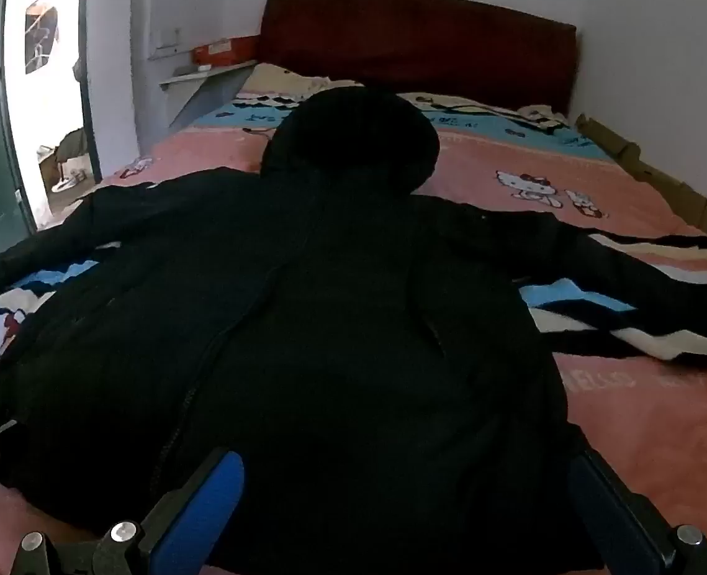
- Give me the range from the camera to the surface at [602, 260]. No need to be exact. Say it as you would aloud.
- forty-one centimetres
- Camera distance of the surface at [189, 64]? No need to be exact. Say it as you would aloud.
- one hundred forty-five centimetres
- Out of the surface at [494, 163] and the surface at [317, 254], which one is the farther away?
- the surface at [494, 163]
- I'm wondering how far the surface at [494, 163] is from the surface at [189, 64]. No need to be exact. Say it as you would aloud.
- one hundred forty-five centimetres
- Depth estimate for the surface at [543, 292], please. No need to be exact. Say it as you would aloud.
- thirty-eight centimetres
